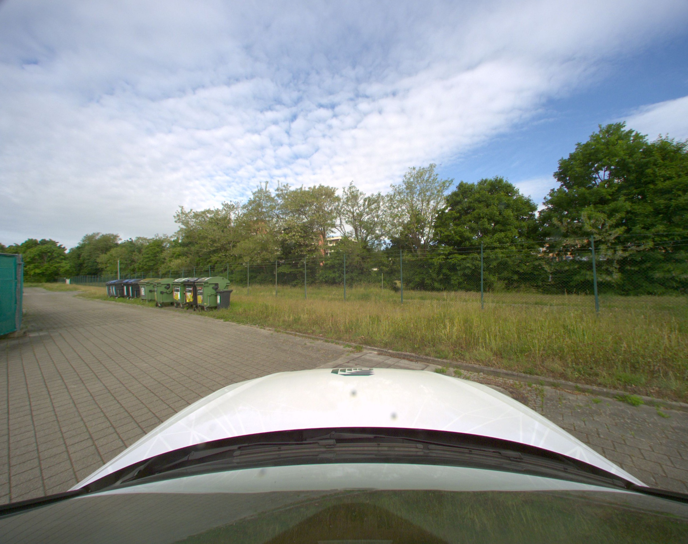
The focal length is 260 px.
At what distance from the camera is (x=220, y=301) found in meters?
10.1

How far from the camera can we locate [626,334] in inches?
172

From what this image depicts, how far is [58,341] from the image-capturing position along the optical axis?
6015 mm

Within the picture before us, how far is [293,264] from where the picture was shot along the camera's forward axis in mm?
32920

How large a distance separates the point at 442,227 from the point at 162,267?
2399 inches

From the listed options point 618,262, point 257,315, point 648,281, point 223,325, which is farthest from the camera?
point 618,262

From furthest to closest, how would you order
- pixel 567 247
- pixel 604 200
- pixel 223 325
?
pixel 567 247 > pixel 604 200 > pixel 223 325

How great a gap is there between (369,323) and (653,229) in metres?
17.7

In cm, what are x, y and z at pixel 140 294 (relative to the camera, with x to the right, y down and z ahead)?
(-1345, 154, 1658)

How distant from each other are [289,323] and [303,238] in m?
24.0

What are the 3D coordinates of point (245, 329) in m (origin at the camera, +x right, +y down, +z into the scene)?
(-2.89, 1.63, 7.18)

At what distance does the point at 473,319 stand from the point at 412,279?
60.2ft

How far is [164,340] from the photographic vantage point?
6.11 metres

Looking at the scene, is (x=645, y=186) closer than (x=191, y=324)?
No

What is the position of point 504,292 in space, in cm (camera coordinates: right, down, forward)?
(1024, 144, 1694)

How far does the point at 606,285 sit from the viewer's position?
676 inches

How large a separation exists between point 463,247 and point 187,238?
181ft

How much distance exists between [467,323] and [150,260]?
243ft

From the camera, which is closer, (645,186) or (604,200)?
(645,186)

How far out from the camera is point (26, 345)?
569cm

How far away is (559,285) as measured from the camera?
62.5ft

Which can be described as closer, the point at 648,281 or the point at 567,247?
the point at 648,281

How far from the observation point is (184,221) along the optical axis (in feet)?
157
